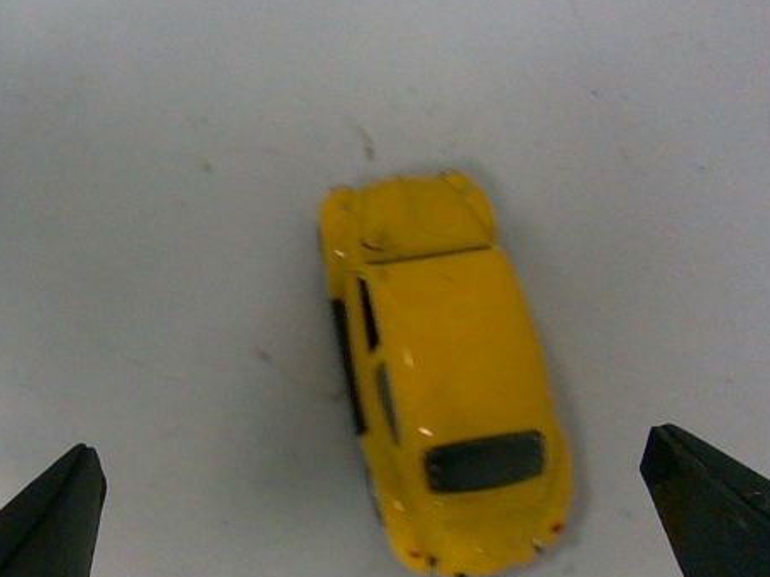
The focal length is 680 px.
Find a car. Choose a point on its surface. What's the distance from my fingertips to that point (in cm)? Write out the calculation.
Where the fingertips would meet: pixel (343, 450), depth ≈ 10.0 cm
Car: pixel (464, 444), depth ≈ 13.9 cm
Forward = object depth − fingertip depth = 13.9 − 10.0 = 3.9 cm
Right of the fingertips ≈ 2.8 cm
Down from the fingertips ≈ 0.7 cm
Total distance = √(forward² + right² + down²) = √(3.9² + 2.8² + 0.7²) = 4.9 cm
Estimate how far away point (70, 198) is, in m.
0.204
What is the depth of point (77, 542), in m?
0.093
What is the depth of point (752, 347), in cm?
18.8
